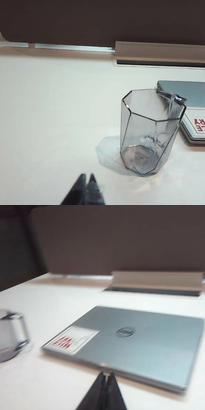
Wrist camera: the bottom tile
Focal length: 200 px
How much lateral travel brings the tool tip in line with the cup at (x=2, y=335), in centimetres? left: 26.3 centimetres
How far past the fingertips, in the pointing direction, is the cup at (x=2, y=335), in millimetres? roughly 271 millimetres
